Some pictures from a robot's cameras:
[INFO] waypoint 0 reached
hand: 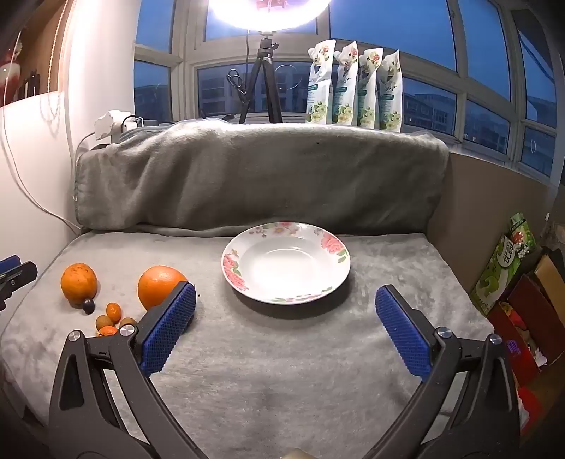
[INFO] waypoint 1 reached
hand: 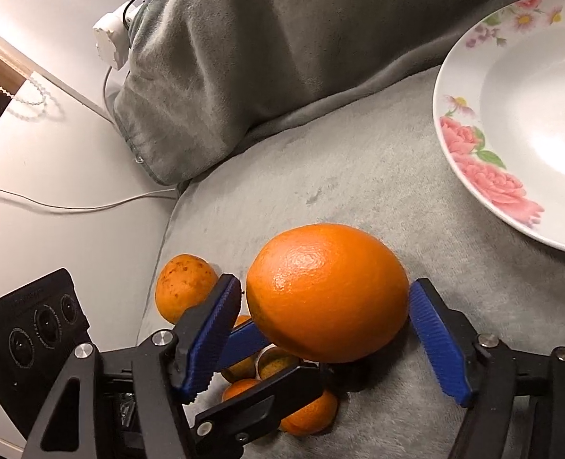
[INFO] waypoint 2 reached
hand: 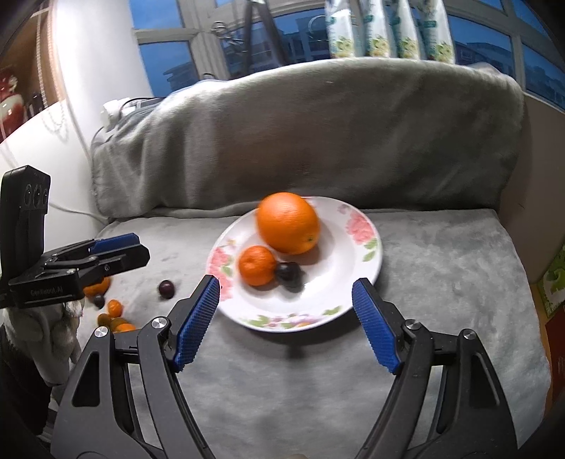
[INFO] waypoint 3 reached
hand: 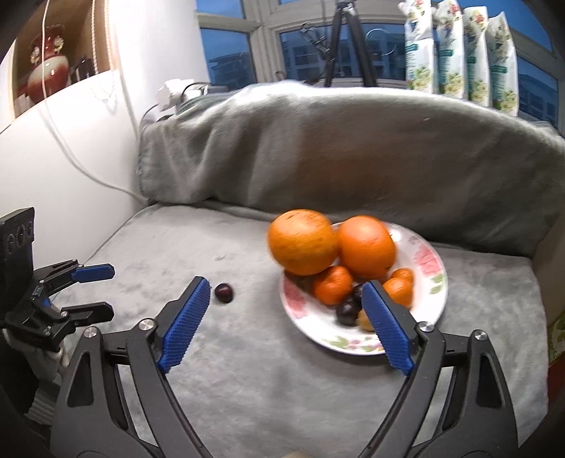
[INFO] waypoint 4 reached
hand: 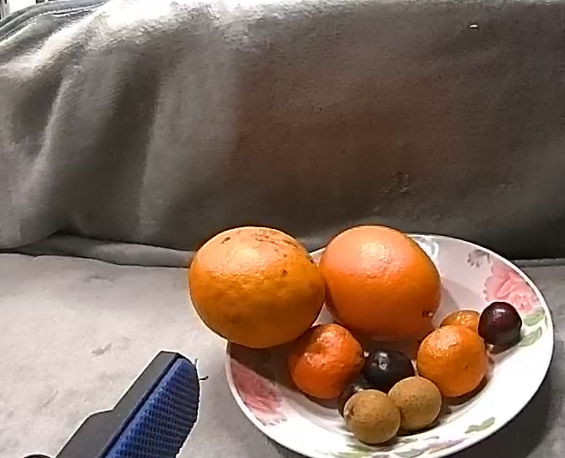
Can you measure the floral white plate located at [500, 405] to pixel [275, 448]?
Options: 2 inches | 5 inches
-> 5 inches
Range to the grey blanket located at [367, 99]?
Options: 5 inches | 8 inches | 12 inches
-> 12 inches
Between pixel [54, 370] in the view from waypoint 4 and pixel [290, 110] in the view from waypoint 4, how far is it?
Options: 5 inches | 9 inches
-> 9 inches
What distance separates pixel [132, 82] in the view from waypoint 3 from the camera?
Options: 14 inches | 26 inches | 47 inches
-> 14 inches
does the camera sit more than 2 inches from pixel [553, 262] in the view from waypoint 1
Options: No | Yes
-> Yes
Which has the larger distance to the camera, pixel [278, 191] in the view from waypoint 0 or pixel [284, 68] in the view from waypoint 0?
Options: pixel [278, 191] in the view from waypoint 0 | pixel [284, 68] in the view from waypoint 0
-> pixel [284, 68] in the view from waypoint 0
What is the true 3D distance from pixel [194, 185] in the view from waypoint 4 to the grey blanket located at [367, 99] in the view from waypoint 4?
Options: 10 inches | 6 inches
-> 6 inches
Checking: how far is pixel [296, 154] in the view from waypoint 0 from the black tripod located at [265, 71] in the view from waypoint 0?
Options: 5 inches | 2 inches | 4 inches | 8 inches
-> 8 inches
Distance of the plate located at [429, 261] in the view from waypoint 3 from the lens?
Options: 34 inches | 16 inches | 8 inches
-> 8 inches
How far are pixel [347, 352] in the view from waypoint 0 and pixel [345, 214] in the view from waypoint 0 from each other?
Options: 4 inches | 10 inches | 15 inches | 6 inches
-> 10 inches
